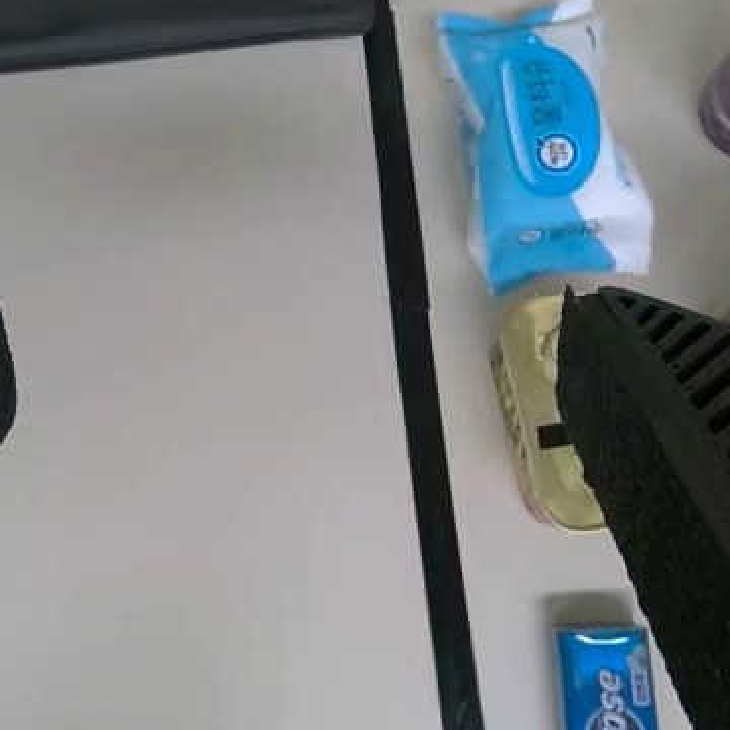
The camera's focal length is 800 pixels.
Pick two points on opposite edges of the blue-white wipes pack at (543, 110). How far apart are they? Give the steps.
True span ≈ 13.8 cm
Edge pixels: (529, 12), (568, 272)
Apparent span = √((568 − 529)² + (272 − 12)²) = 263 px
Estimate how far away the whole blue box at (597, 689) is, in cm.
33.8
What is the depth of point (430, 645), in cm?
36.1
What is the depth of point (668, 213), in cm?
41.9
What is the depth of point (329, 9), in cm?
45.0
